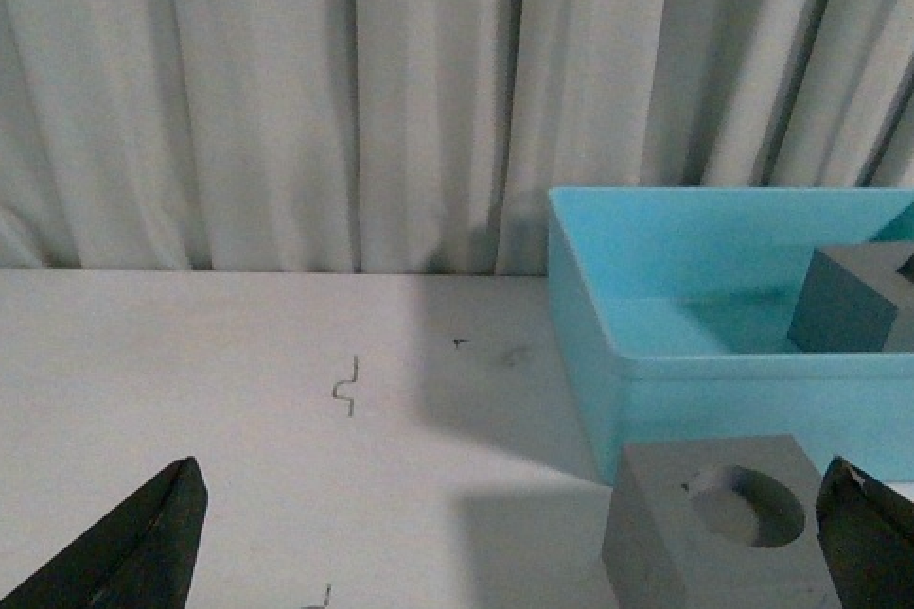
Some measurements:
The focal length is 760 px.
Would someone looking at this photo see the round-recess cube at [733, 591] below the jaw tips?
Yes.
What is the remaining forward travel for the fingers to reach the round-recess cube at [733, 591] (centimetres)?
Looks like 12.5cm.
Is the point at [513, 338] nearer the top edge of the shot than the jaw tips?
Yes.
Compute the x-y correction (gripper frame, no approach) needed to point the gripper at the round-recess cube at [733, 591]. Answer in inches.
The gripper should go 4.5in to the right and 7.0in down.
